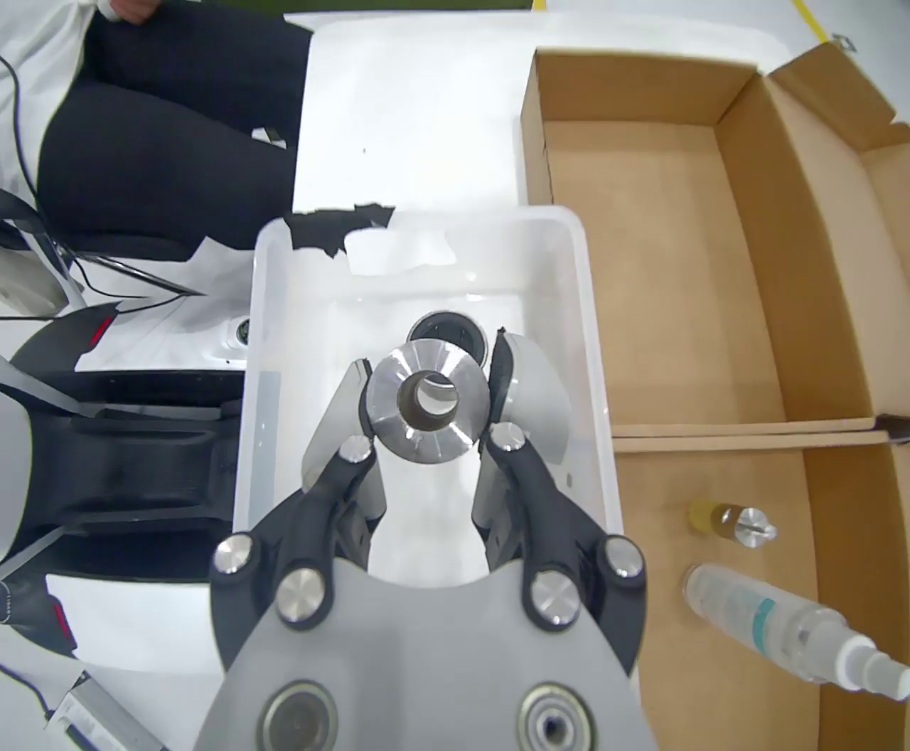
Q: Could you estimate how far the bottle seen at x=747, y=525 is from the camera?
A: 0.201 m
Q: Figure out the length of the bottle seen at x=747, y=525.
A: 0.055 m
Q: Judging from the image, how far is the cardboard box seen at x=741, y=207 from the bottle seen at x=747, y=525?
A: 0.280 m
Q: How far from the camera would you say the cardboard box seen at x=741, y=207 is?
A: 0.300 m
